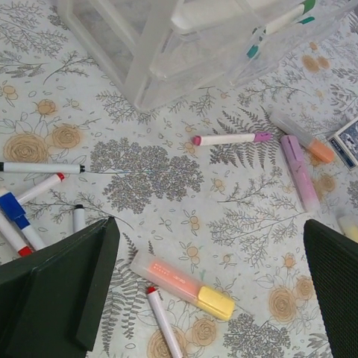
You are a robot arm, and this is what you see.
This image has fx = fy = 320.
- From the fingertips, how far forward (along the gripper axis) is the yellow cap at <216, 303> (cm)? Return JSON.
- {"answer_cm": 3.4}
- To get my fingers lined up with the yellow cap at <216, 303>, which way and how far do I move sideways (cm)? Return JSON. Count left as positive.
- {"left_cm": -0.6}
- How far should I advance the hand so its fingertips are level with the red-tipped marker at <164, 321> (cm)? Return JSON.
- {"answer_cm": 1.3}
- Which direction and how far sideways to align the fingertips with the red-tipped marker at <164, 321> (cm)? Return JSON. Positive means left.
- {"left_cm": 4.5}
